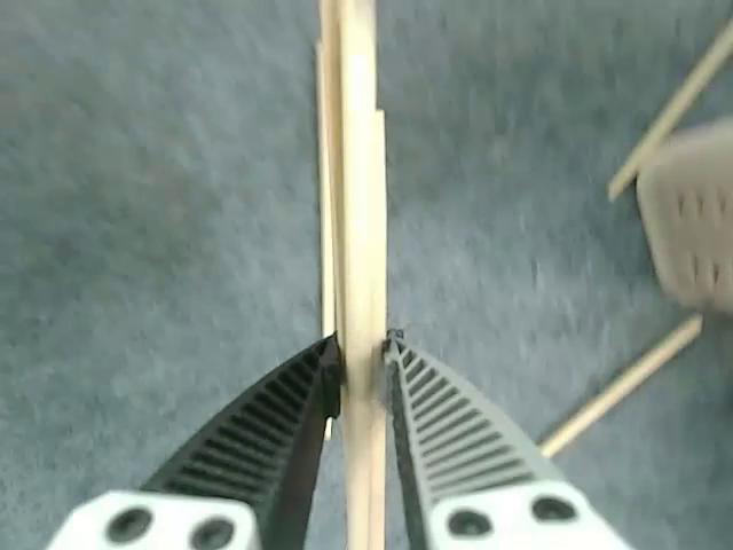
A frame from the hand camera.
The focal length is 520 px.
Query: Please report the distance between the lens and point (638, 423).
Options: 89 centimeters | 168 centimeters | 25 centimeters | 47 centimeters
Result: 25 centimeters
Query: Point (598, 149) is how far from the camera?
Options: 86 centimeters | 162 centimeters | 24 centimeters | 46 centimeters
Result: 24 centimeters
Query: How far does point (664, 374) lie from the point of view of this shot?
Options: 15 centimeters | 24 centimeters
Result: 24 centimeters
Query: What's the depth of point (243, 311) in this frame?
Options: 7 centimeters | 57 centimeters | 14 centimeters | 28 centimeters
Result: 28 centimeters
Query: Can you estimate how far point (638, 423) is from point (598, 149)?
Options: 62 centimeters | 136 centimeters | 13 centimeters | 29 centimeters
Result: 13 centimeters
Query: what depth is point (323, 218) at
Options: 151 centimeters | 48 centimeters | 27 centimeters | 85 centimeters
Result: 27 centimeters
